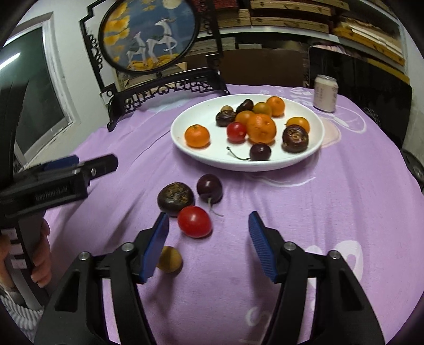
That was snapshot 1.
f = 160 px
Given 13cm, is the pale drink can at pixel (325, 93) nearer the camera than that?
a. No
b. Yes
a
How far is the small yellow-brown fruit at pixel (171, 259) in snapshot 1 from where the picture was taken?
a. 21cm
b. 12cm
b
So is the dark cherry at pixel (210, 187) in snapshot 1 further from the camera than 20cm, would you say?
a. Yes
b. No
b
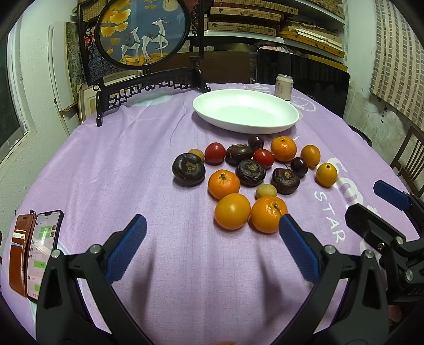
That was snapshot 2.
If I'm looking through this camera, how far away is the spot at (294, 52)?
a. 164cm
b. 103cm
b
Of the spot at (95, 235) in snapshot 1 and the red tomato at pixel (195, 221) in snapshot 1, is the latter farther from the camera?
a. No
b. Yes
a
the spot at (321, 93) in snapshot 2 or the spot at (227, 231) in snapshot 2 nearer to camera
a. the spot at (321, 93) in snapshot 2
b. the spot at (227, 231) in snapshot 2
b
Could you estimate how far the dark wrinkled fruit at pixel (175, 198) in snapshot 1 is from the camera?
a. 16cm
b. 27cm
a
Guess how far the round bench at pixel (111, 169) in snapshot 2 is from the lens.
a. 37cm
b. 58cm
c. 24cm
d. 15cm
c
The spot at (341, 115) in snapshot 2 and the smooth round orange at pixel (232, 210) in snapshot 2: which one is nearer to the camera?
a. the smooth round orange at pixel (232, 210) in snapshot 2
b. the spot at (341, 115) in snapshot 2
a
